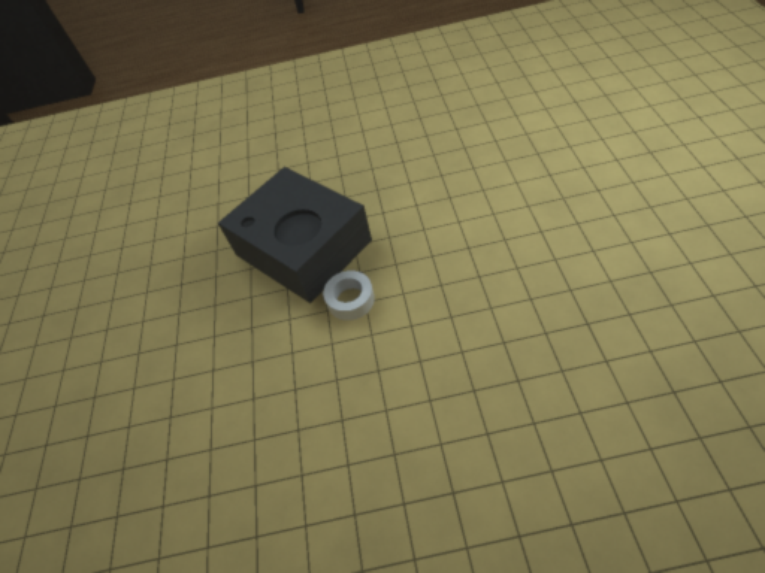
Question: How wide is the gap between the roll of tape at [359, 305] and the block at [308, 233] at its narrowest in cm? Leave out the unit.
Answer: 1

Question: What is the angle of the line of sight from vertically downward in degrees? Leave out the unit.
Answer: 37

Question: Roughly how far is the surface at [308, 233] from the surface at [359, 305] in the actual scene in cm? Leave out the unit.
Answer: 10

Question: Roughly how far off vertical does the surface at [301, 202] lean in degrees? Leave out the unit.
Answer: 88

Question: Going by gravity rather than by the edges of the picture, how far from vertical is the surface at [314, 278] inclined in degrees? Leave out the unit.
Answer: 0

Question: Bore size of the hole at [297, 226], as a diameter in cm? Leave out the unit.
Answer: 5

